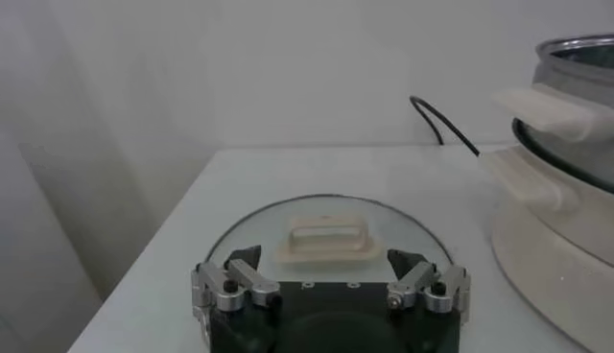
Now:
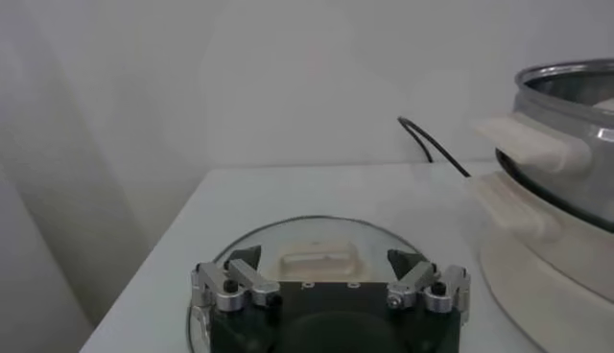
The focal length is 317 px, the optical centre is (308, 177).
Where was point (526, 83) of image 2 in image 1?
[550, 53]
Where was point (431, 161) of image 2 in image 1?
[441, 143]
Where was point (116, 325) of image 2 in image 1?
[126, 294]
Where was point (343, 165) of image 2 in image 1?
[353, 146]
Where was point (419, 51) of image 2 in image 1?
[434, 28]
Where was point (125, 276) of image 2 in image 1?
[133, 254]
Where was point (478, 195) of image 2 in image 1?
[493, 169]
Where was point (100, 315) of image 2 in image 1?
[109, 292]
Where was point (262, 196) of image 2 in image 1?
[270, 174]
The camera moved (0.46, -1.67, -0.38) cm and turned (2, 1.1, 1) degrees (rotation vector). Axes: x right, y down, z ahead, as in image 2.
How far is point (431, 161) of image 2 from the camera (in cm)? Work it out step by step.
Same point in image 1: (441, 143)
Lens distortion: small
Corrected for the turn = (441, 143) rotated by (-2, -1.1, -1) degrees = (433, 152)
Shift in y = 152 - 161 = -9 px, too small to triangulate
Depth by eye: about 62.1 cm
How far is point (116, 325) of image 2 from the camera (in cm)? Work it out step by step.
Same point in image 1: (126, 294)
Lens distortion: small
Corrected for the turn = (126, 294) rotated by (-2, -1.1, -1) degrees = (117, 311)
Shift in y = 311 - 325 = -14 px
Pixels from centre = 311 - 177 = 134 px
Depth = (focal length * move down - pixels from centre * move ahead) / shift = (317 * (-1.67) - 134 * (-0.38)) / (-14) = (-529.39 - (-50.92)) / (-14) = -478.47 / (-14) = 34.2 cm
